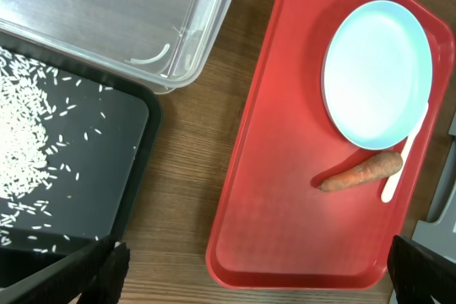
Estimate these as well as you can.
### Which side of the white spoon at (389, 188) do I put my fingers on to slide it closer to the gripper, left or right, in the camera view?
right

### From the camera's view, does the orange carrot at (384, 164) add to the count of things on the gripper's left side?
no

